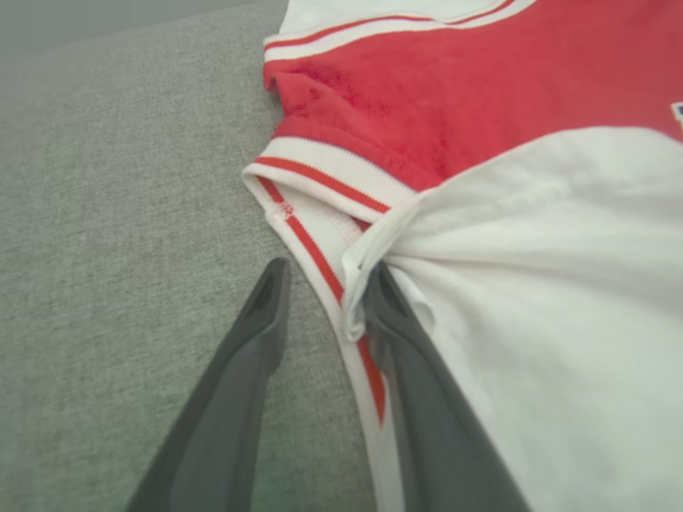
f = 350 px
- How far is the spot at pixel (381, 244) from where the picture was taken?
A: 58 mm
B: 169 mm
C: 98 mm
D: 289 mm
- C: 98 mm
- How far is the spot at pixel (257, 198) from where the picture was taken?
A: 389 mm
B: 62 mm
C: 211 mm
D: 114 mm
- D: 114 mm
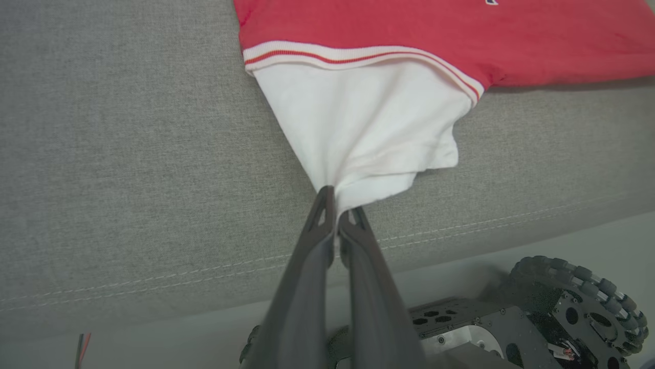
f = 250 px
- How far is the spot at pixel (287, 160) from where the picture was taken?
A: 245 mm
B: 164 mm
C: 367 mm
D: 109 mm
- B: 164 mm
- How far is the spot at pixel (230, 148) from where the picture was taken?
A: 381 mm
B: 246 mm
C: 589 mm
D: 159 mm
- D: 159 mm
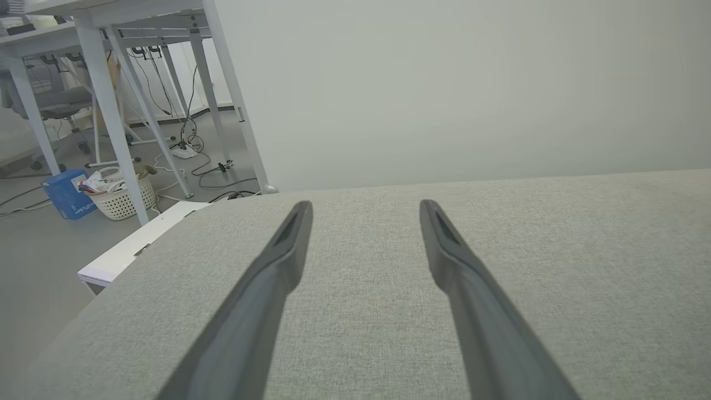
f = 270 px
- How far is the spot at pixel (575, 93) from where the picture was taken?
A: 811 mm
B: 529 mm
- B: 529 mm
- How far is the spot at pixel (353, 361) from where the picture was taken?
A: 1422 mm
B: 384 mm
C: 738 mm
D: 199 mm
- D: 199 mm
